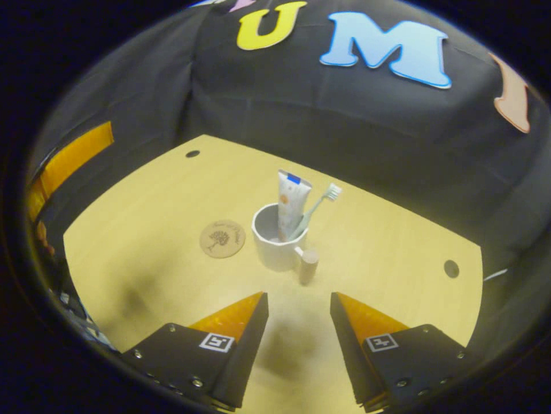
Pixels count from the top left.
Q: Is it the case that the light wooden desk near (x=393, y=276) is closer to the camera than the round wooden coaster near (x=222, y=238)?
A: Yes
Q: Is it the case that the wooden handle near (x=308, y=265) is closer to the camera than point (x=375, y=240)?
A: Yes
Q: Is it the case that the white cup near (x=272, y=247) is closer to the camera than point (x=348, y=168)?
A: Yes
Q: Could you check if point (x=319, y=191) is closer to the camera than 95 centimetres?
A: Yes
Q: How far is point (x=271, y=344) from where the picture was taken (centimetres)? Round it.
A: 20 centimetres
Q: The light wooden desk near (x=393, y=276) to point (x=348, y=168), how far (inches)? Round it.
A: 13 inches
